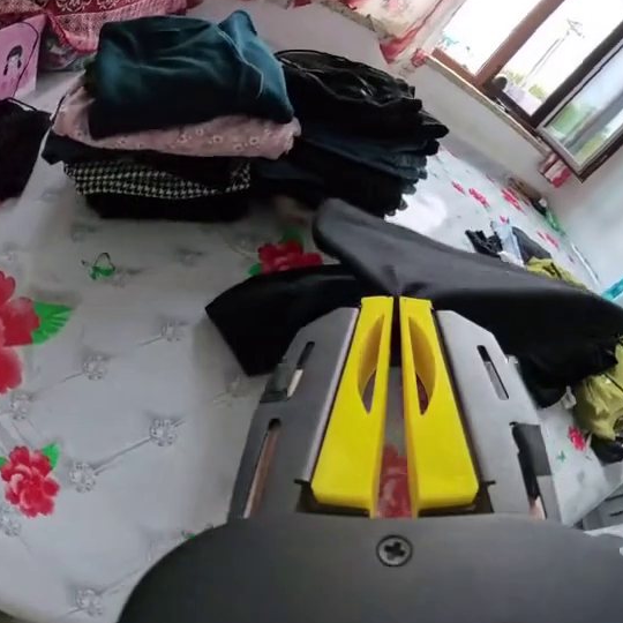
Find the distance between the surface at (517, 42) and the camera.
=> around 161.4 centimeters
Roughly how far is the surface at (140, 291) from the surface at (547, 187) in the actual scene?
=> around 321.9 centimeters
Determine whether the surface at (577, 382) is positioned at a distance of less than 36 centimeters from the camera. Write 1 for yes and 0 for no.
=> 0
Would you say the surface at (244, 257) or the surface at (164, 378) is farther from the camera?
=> the surface at (244, 257)
